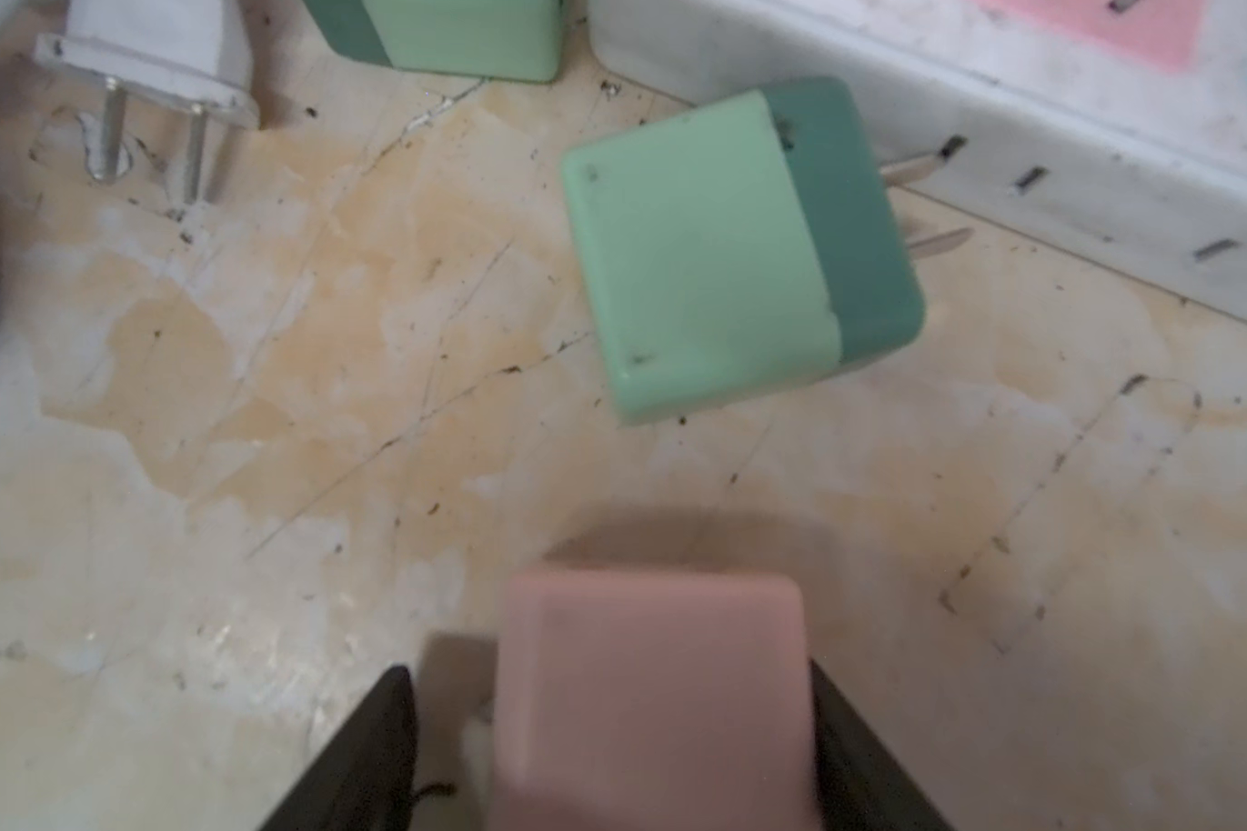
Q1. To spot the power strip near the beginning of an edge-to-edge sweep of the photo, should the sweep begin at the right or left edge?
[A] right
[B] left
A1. [A] right

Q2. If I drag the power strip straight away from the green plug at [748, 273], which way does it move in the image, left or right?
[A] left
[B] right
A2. [B] right

